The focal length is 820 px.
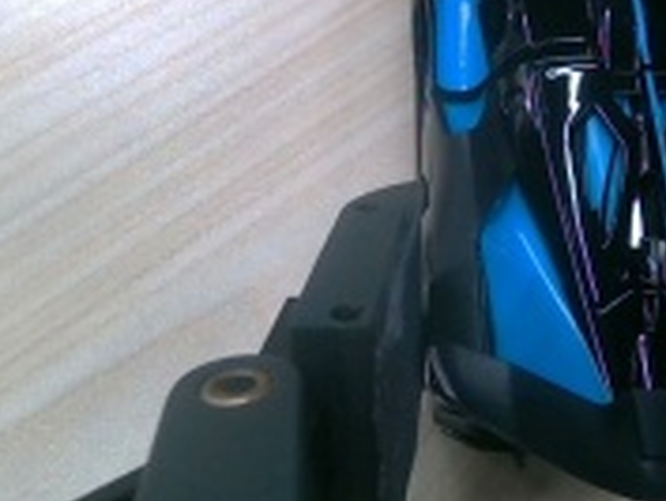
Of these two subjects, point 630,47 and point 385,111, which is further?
point 385,111

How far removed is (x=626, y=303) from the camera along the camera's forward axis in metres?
0.091

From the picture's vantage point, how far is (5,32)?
0.170 meters

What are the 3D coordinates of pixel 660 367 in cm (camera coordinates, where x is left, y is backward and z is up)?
(-3.7, -8.9, -1.3)

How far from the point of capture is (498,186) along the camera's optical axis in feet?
0.321

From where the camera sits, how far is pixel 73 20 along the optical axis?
6.73 inches

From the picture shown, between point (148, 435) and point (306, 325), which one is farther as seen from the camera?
point (148, 435)

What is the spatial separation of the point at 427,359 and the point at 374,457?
0.021 m

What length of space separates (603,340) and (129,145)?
0.323ft

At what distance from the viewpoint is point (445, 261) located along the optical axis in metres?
0.095

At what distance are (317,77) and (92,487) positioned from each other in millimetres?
82

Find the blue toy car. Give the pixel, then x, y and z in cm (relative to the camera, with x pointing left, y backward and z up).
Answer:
[596, 126], at (-3.3, -9.8, 1.6)

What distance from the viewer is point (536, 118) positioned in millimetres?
100

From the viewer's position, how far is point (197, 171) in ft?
0.502

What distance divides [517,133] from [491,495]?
56 mm

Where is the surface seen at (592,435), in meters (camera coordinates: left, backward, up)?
(-0.028, -0.087, -0.020)

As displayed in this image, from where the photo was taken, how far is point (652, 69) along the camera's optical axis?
102mm

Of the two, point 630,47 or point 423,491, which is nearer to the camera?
point 630,47
